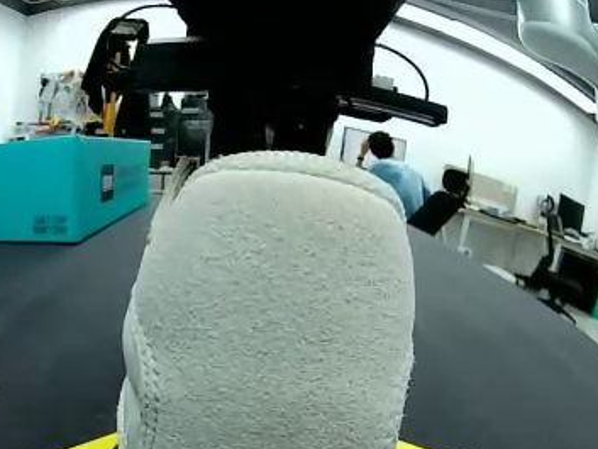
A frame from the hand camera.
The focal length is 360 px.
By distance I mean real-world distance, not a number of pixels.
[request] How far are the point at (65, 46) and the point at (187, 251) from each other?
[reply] Roughly 3.89 metres
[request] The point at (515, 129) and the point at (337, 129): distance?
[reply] Roughly 2.12 metres
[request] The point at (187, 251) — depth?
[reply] Roughly 0.07 metres
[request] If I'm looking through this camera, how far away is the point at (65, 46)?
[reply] Roughly 2.69 metres
